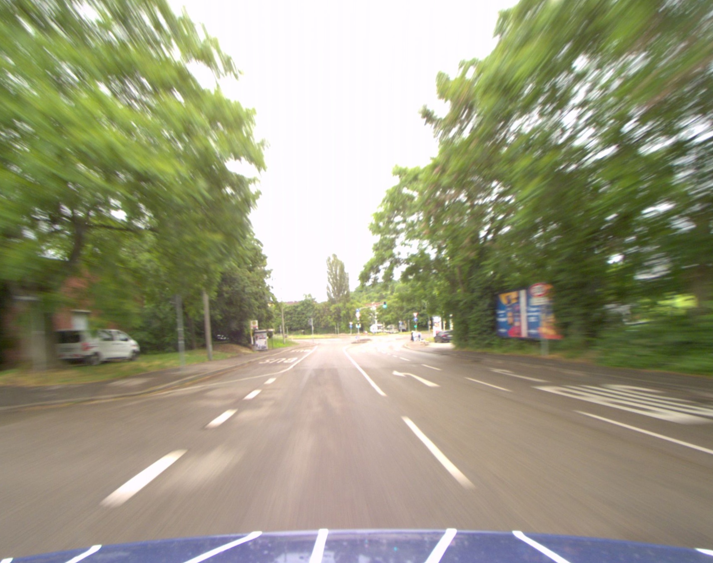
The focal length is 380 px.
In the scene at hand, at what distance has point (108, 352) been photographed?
1796cm

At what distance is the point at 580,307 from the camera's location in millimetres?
15002

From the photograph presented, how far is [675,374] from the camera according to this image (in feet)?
34.1

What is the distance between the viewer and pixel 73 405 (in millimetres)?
8637

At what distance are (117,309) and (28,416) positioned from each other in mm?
4680

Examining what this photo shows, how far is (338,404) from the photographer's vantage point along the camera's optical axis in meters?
8.63

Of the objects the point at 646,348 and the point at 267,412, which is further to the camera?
the point at 646,348

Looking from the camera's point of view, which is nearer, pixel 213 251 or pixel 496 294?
pixel 213 251

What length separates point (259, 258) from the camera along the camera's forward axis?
124 feet

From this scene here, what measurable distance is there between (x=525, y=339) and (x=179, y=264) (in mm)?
17510

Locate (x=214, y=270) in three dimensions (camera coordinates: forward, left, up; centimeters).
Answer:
(1556, 598, 44)

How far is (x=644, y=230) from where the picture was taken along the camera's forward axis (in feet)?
52.0

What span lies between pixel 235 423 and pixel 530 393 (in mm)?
7303

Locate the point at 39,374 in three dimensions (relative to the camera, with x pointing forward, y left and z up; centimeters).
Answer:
(1126, 1043, -298)

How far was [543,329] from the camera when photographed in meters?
18.9

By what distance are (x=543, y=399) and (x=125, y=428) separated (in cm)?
902

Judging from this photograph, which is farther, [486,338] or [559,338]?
[486,338]

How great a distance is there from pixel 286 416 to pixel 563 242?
10.2 m

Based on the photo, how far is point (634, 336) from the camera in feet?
38.5

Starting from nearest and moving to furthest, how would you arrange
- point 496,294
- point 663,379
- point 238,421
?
point 238,421 → point 663,379 → point 496,294

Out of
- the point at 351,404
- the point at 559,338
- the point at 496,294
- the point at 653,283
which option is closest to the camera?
the point at 351,404

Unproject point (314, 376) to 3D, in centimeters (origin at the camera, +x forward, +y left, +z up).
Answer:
(1475, 172, -380)

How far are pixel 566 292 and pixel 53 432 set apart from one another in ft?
54.9
